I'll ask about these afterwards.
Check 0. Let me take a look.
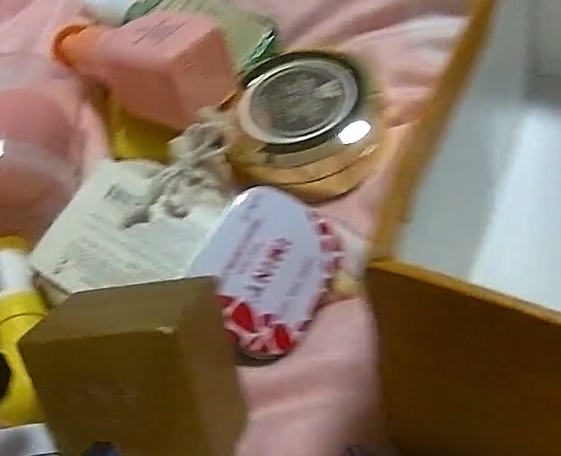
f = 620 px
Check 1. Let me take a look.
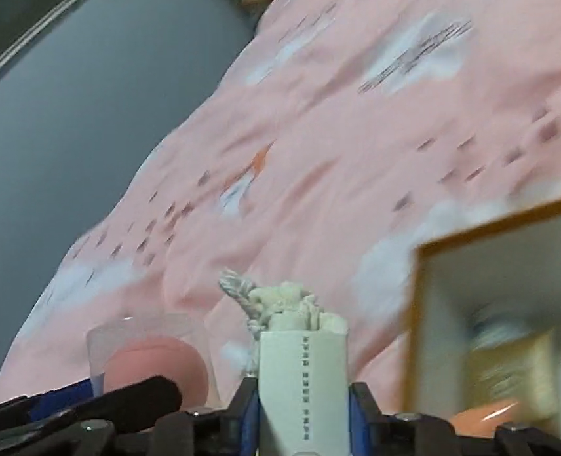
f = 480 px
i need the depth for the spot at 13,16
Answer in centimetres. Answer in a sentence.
From the lens, the spot at 13,16 is about 142.4 cm away.
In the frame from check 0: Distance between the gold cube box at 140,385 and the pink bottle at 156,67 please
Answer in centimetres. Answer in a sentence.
The 3D distance between the gold cube box at 140,385 and the pink bottle at 156,67 comes to 13.6 cm.
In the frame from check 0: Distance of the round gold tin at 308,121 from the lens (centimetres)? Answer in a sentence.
Relative to the camera, the round gold tin at 308,121 sits at a depth of 27.1 cm.
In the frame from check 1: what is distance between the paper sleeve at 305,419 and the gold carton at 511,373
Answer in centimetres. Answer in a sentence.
Going straight from the paper sleeve at 305,419 to the gold carton at 511,373 covers 20.7 cm.
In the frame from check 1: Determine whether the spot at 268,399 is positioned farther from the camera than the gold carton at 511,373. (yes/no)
No.
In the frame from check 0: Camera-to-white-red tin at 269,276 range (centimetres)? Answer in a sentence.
The range from the camera to the white-red tin at 269,276 is 23.4 cm.
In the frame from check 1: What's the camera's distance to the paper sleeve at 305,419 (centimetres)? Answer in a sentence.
Relative to the camera, the paper sleeve at 305,419 sits at a depth of 12.3 cm.
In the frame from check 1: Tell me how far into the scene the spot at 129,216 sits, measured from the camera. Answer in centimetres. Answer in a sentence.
The distance between the lens and the spot at 129,216 is 75.4 cm.
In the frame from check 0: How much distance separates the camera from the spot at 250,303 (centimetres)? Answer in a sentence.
The spot at 250,303 lies at roughly 23.0 cm from the camera.
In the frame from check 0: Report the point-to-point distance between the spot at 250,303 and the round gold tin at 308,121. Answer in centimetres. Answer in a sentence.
The direct distance between the spot at 250,303 and the round gold tin at 308,121 works out to 8.8 cm.
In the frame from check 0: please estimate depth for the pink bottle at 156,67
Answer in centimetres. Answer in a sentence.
As far as I can tell, the pink bottle at 156,67 is 25.4 cm from the camera.
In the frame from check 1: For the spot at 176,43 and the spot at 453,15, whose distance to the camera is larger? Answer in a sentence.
Of the spot at 176,43 and the spot at 453,15, the camera is farther from the spot at 176,43.
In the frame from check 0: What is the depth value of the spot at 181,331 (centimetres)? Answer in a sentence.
The spot at 181,331 appears at a camera distance of 18.1 cm.
